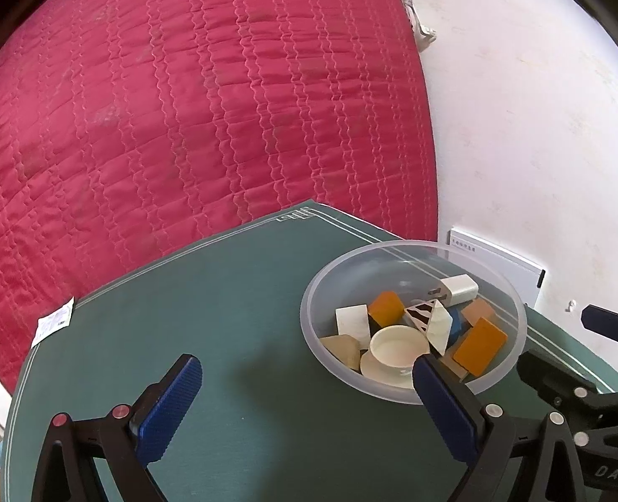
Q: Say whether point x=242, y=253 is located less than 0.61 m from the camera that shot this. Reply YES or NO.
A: YES
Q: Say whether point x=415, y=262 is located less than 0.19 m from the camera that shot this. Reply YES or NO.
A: NO
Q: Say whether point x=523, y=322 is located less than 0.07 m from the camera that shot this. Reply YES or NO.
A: NO
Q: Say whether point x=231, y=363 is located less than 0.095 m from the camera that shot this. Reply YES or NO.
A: NO
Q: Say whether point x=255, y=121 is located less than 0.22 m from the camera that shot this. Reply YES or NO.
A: NO
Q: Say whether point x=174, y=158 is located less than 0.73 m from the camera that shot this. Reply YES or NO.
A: YES
